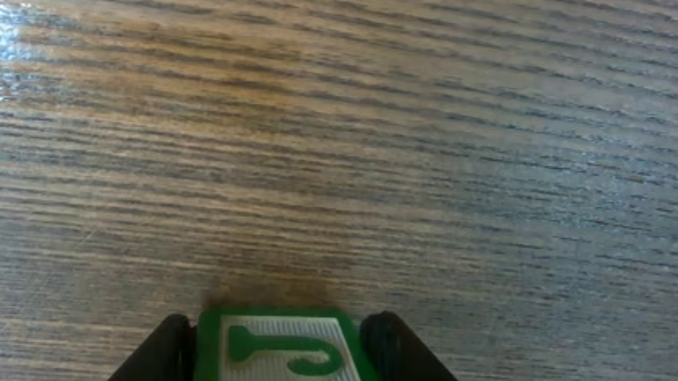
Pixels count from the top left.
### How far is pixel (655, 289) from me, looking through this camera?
It's roughly 12cm from the lens.

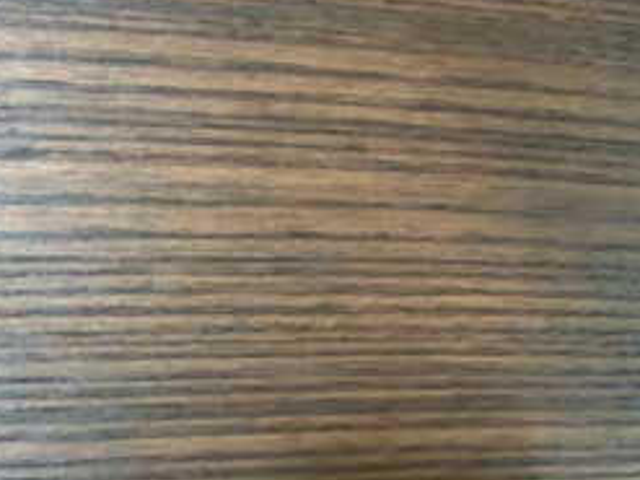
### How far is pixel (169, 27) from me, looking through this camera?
It's roughly 9cm from the lens.

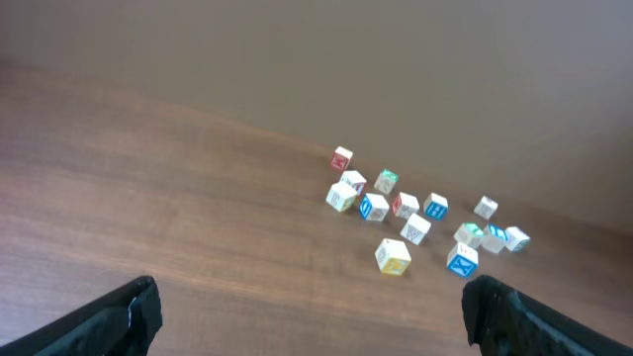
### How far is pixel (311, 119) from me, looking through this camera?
It's roughly 62cm from the lens.

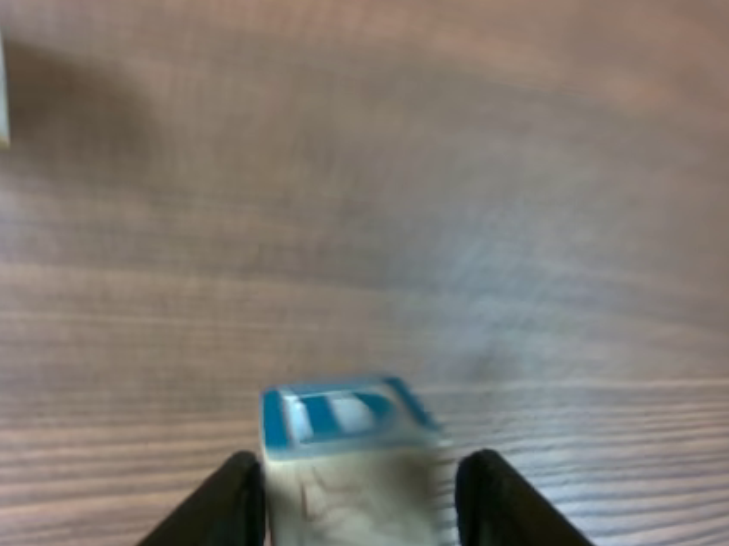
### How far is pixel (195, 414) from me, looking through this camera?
It's roughly 18cm from the lens.

